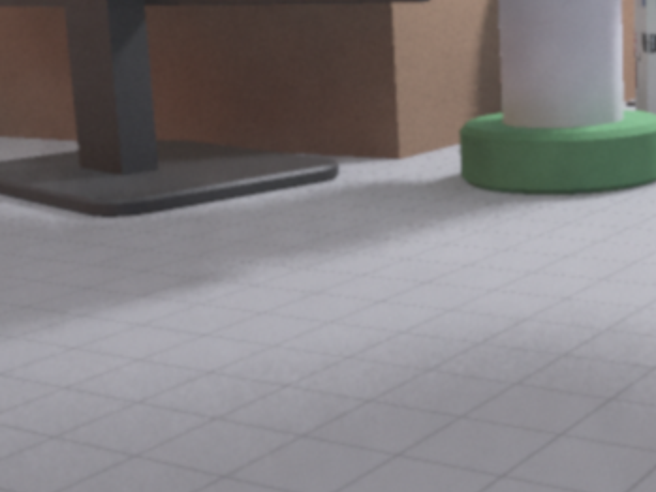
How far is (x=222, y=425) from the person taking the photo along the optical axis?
0.376m

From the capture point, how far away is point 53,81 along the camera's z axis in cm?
106.1

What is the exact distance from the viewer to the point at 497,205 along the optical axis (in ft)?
2.234

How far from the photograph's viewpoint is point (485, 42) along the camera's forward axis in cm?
93.7

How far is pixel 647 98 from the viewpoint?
877 mm

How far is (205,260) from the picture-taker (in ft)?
1.948

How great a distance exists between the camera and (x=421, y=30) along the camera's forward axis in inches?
34.26

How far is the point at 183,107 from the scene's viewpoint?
3.208 ft

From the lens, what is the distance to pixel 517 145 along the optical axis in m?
0.699
